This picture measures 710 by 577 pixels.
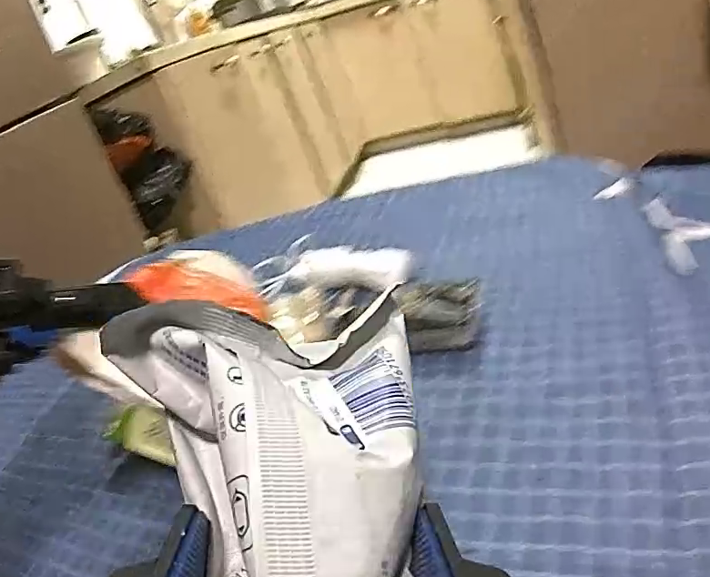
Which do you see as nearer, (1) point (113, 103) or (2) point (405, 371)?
(2) point (405, 371)

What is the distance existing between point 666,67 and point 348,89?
6.048 feet

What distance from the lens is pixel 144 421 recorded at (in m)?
0.298

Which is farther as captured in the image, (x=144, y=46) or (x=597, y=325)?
(x=144, y=46)

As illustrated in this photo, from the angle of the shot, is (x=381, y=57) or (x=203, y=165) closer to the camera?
(x=203, y=165)

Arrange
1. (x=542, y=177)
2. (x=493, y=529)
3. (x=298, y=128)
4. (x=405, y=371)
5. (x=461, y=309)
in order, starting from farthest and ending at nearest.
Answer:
1. (x=298, y=128)
2. (x=542, y=177)
3. (x=461, y=309)
4. (x=493, y=529)
5. (x=405, y=371)

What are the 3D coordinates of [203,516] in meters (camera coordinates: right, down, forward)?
(-0.031, 0.046, 0.105)

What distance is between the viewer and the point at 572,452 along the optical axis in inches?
8.77

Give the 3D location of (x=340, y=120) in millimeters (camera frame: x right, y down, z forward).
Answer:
(-54, -756, 2432)

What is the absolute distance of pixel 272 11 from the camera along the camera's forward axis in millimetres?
2320

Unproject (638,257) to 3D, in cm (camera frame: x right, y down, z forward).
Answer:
(18.8, -2.7, 33.8)

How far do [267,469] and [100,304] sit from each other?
148 mm

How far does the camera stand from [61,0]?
1.595 m

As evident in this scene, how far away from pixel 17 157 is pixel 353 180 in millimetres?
1847

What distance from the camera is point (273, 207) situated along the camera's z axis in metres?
1.667

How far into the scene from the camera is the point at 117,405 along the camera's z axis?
375 mm

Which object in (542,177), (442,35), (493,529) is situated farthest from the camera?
(442,35)

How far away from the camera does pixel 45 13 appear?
1.533 meters

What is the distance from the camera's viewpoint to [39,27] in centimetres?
76.0

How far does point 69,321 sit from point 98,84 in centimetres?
125.1

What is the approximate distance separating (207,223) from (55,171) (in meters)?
0.616

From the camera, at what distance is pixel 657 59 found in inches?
38.01

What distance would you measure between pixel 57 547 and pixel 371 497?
258 millimetres
